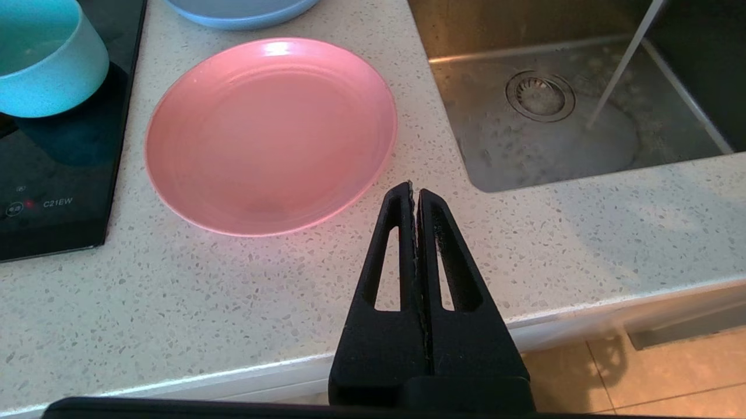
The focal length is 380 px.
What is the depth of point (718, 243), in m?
0.285
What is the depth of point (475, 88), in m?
0.638
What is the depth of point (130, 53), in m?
0.395
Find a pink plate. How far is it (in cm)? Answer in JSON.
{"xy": [270, 133], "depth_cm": 34.6}
